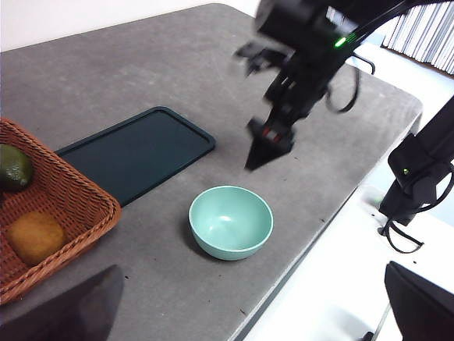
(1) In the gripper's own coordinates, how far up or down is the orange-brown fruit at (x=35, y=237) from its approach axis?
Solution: For the arm to point straight at the orange-brown fruit at (x=35, y=237), its up/down shift in gripper coordinates is 13.1 cm down.
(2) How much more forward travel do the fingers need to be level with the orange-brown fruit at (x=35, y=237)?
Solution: Depth-wise, along the approach, the orange-brown fruit at (x=35, y=237) lies in front of the fingers by 26.8 cm.
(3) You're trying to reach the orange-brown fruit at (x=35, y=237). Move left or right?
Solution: Relative to the gripper, the orange-brown fruit at (x=35, y=237) is on the left.
